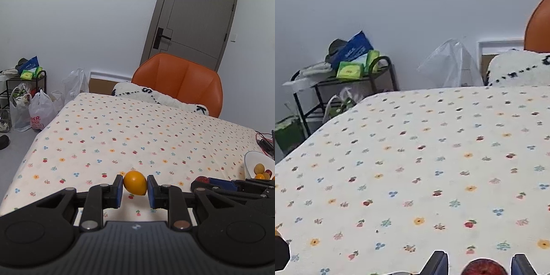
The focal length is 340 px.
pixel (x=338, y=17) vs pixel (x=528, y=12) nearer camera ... pixel (x=528, y=12)
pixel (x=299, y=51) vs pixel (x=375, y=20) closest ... pixel (x=375, y=20)
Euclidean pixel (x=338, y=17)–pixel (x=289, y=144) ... 0.8 metres
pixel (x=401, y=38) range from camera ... 1.8 metres
